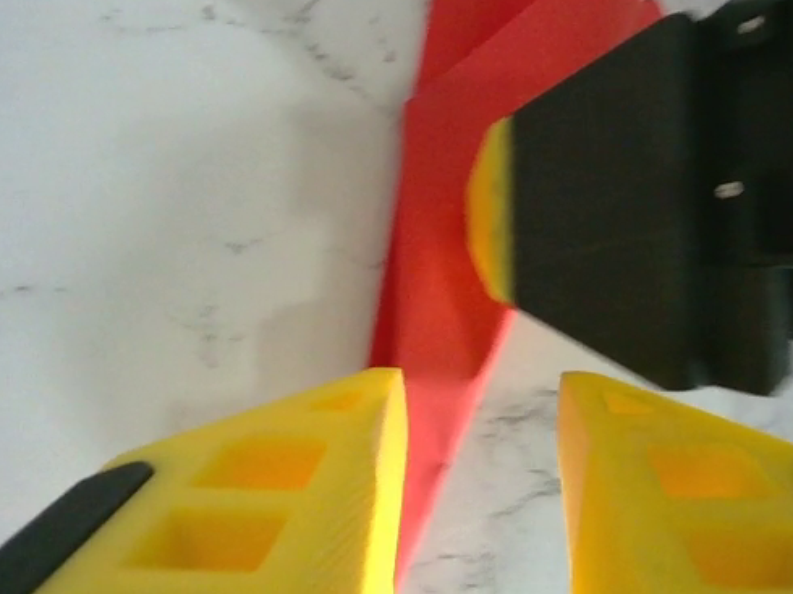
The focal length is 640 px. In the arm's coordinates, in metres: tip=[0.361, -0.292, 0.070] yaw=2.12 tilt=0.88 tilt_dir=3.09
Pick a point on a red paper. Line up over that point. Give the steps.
Red paper: at (517, 18)
Where the gripper would land: (341, 373)
Offset right in the picture: about 0.045 m
Offset up in the picture: about 0.096 m
Picture right, in the arm's axes = (cos(yaw), sin(yaw)) = (cos(2.12), sin(2.12)) = (-0.522, 0.853)
Picture up, in the arm's axes = (-sin(yaw), cos(yaw)) = (-0.853, -0.522)
Move = offset right * picture right + offset up * picture up = 0.045 * (-0.522, 0.853) + 0.096 * (-0.853, -0.522) = (-0.105, -0.012) m
Goal = tip + move = (0.361, -0.292) + (-0.105, -0.012) = (0.256, -0.304) m
Distance to move = sqrt((-0.105)^2 + (-0.012)^2) = 0.106 m
Lined up before the move (within 0.02 m)? 0.106 >= 0.02, so no
